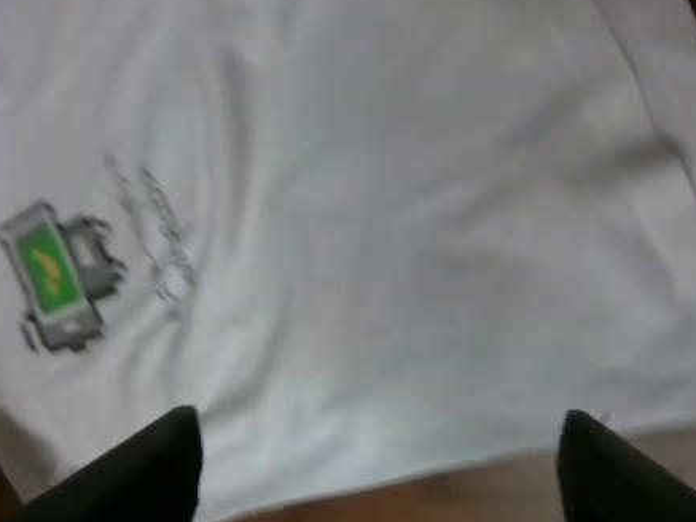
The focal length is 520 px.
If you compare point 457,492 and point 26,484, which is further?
point 26,484

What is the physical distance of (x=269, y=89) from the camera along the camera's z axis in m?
0.27

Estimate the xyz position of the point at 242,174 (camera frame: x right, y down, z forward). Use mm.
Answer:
(-57, -48, 288)

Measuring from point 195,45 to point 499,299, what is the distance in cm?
20.9

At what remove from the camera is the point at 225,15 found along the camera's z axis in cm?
26.8

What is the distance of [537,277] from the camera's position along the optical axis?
0.22 metres

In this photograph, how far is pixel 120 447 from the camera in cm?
7.7

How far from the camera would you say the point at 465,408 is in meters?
0.25

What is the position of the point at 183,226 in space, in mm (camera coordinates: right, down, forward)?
(-99, -21, 321)

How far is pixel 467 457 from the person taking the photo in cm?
25.9

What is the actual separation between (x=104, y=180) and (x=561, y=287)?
0.29 m

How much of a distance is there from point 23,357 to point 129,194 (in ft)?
0.75

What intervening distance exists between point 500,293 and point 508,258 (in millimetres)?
17

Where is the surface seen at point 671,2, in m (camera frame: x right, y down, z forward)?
(0.113, -0.090, 0.172)

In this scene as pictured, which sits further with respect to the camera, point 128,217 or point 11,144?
point 11,144

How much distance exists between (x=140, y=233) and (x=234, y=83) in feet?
0.41

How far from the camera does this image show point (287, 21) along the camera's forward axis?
9.88 inches

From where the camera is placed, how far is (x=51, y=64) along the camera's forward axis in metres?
0.35

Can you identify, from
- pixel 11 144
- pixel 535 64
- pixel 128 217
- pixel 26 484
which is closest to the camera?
pixel 535 64

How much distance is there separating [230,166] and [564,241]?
18.1cm

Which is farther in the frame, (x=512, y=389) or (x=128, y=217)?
(x=128, y=217)

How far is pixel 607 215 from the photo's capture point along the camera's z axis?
0.652 feet

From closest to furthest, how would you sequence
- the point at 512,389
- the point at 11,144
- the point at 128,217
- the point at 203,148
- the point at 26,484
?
1. the point at 512,389
2. the point at 203,148
3. the point at 128,217
4. the point at 11,144
5. the point at 26,484
